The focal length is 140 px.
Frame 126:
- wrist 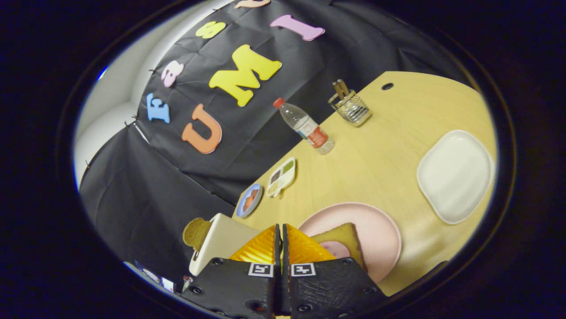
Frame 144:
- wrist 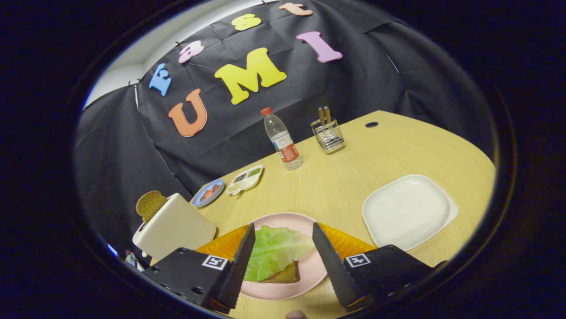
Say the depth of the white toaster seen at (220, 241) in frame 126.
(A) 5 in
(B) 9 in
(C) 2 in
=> (B)
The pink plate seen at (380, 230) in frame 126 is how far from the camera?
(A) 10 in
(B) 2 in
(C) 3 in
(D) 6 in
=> (D)
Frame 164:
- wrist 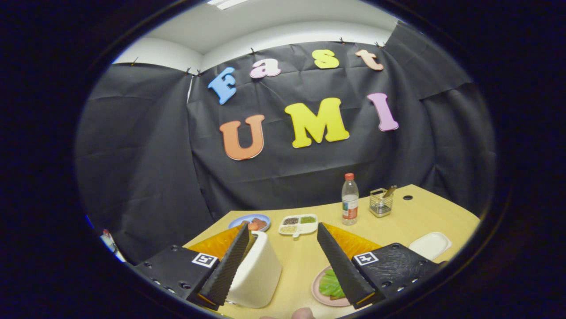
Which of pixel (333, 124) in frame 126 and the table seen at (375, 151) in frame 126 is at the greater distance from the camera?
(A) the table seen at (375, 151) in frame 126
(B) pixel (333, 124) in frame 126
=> (B)
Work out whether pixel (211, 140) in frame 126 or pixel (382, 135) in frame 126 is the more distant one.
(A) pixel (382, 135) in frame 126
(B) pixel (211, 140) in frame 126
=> (B)
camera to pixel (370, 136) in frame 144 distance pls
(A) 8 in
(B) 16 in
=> (B)
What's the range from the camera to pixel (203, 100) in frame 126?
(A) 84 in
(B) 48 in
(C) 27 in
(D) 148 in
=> (C)
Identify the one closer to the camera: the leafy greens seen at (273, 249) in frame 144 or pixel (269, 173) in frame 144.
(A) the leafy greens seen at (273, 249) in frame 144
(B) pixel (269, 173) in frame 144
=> (A)
